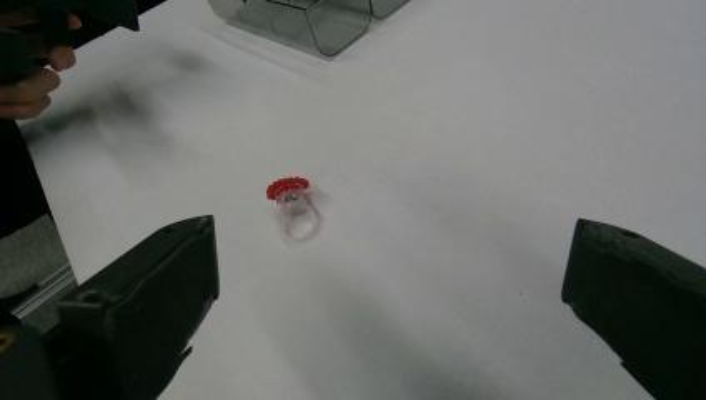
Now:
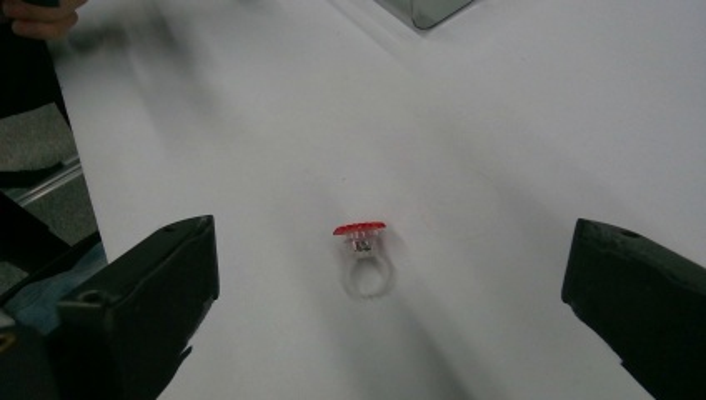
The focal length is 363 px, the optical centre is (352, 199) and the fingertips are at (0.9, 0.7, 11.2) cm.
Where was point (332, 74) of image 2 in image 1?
[262, 100]
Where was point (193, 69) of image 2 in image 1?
[152, 122]
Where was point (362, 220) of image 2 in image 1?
[287, 177]
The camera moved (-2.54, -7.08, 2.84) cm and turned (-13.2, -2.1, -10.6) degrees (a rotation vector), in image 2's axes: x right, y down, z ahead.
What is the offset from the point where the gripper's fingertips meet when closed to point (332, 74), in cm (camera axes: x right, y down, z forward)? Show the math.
Same point in image 1: (262, 100)
Lens distortion: small
With the camera's turn undone = (262, 100) rotated by (13.2, 2.1, 10.6) degrees = (297, -12)
Parallax in y = -12 − 74 = -86 px
Pixels from centre = -12 − 199 = -211 px
Depth = (focal length × move down − pixels from centre × move ahead) ÷ parallax = (363 × (-7.08) − (-211) × 2.84) ÷ (-86) = (-2570.04 − (-599.24)) ÷ (-86) = -1970.8 ÷ (-86) = 22.9 cm
Right of the camera = (x − centre x) × depth ÷ focal length = (332 − 352) × 22.9 ÷ 363 = -1.3 cm
Down from the camera = (y − centre y) × depth ÷ focal length = (74 − 199) × 22.9 ÷ 363 = -7.9 cm
From the fingertips = (right, down, depth) − fingertips = (-1.3, -7.9, 22.9) − (0.9, 0.7, 11.2) = (-2.2, -8.6, 11.7) cm
Would closing now pinch that exact spot? no
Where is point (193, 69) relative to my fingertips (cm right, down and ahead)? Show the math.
Same point in image 1: (152, 122)
Lens distortion: small
With the camera's turn undone = (152, 122) rotated by (13.2, 2.1, 10.6) degrees = (178, -7)
Parallax in y = -7 − 69 = -76 px
Pixels from centre = -7 − 199 = -206 px
Depth = (focal length × move down − pixels from centre × move ahead) ÷ parallax = (363 × (-7.08) − (-206) × 2.84) ÷ (-76) = (-2570.04 − (-585.04)) ÷ (-76) = -1985 ÷ (-76) = 26.1 cm
Right of the camera ≈ -11.5 cm
Down from the camera ≈ -9.5 cm
From the fingertips = (right, down, depth) − fingertips = (-11.5, -9.5, 26.1) − (0.9, 0.7, 11.2) = (-12.4, -10.2, 14.9) cm
Would closing now pinch that exact spot? no
